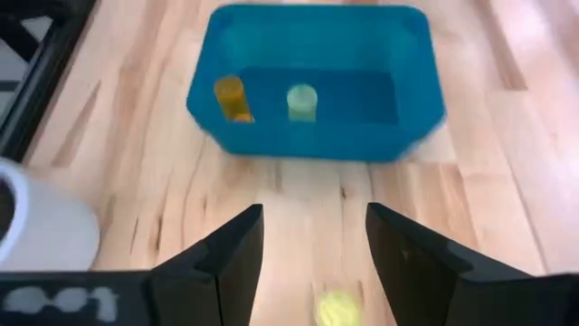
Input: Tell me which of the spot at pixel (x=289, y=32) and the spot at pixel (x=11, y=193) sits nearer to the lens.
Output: Checking the spot at pixel (x=289, y=32) against the spot at pixel (x=11, y=193), the one with less depth is the spot at pixel (x=11, y=193).
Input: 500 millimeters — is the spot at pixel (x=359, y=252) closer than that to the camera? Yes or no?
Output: yes
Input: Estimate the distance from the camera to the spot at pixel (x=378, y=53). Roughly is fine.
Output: The spot at pixel (x=378, y=53) sits 286 millimeters from the camera.
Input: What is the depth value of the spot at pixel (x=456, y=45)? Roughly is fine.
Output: In camera coordinates, the spot at pixel (x=456, y=45) has a depth of 317 millimeters.
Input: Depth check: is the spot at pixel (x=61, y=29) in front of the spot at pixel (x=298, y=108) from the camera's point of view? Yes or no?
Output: no
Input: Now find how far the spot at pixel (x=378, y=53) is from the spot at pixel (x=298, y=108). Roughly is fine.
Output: The segment joining the spot at pixel (x=298, y=108) and the spot at pixel (x=378, y=53) has a length of 127 millimeters.
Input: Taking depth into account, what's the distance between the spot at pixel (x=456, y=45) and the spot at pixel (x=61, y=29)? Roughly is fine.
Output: Taking depth into account, the spot at pixel (x=456, y=45) and the spot at pixel (x=61, y=29) are 446 millimeters apart.
